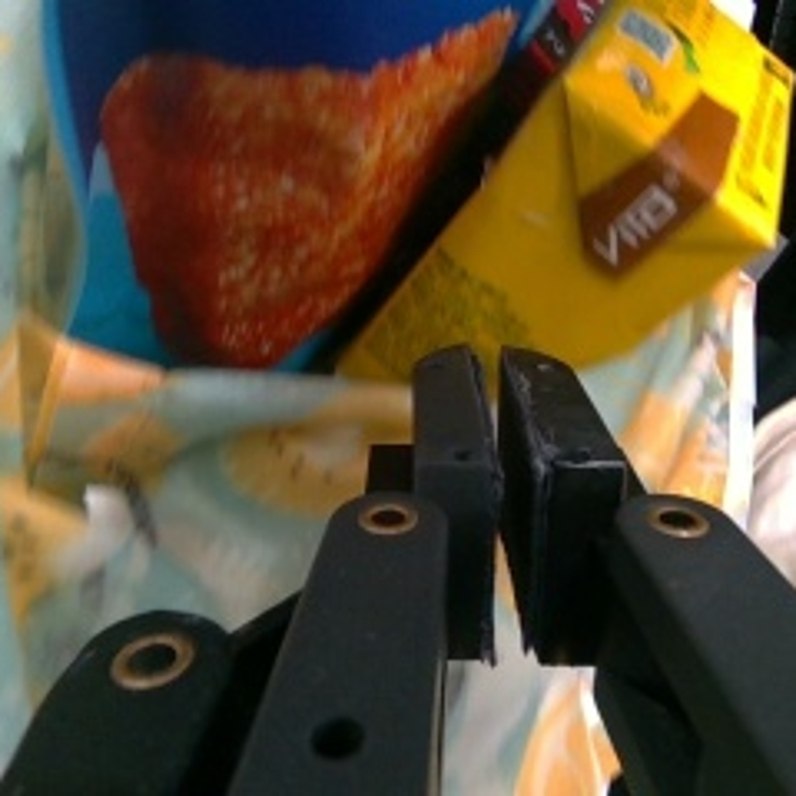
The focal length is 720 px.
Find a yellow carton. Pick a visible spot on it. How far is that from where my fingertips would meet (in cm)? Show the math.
Where the fingertips would meet: pixel (478, 410), depth ≈ 11.2 cm
Yellow carton: pixel (628, 203), depth ≈ 10.9 cm
Ahead = object depth - fingertip depth = 10.9 - 11.2 = -0.3 cm
Right of the fingertips ≈ 2.3 cm
Down from the fingertips ≈ -3.1 cm
Total distance = √(ahead² + right² + down²) = √((-0.3)² + 2.3² + (-3.1)²) = 3.9 cm
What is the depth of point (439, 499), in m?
0.078
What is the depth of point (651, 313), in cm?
11.9
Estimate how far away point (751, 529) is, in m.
0.250
